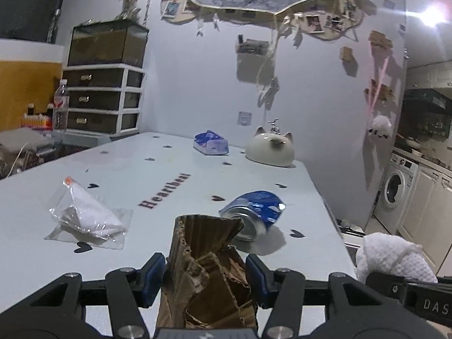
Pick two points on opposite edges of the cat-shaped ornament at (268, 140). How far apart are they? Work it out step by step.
Real span ≈ 14.4 cm
Opposite edges: (252, 138), (293, 145)
Span in the image = √((293 − 252)² + (145 − 138)²) = 42 px
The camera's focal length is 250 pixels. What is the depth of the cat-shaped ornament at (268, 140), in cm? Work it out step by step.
Depth = focal length × real span ÷ span in the image = 250 × 14.4 ÷ 42 = 85.7 cm
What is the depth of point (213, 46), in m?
0.924
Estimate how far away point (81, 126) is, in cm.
93.4
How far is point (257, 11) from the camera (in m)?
0.804
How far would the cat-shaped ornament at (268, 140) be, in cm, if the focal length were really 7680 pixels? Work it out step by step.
Depth = focal length × real span ÷ span in the image = 7680 × 14.4 ÷ 42 = 2633.1 cm
